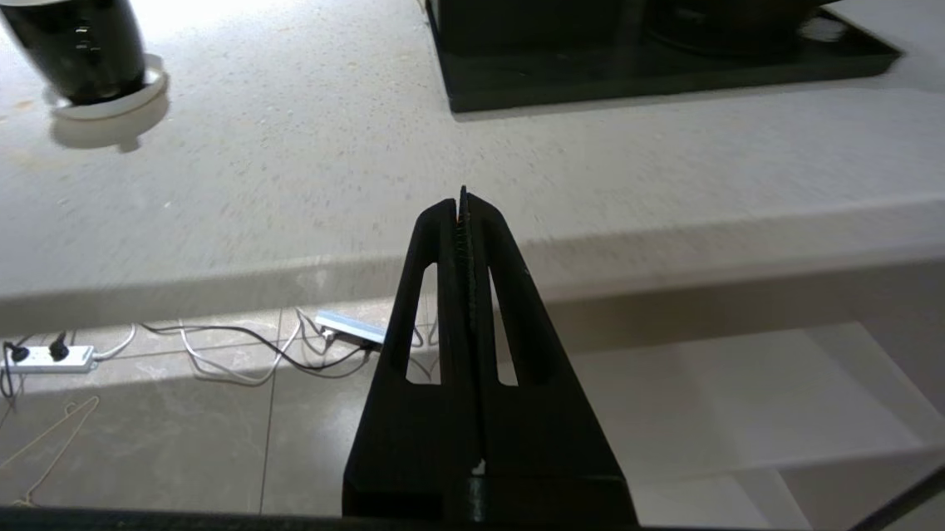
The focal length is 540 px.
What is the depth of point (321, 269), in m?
0.289
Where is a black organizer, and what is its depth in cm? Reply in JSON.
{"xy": [540, 41], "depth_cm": 45.0}
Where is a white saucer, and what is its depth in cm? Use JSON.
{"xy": [115, 107], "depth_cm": 40.9}
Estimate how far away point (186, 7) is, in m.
0.564
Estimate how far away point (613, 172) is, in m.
0.326
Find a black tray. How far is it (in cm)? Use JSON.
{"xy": [632, 68], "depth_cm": 40.2}
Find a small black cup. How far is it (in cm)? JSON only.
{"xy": [64, 7], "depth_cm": 37.1}
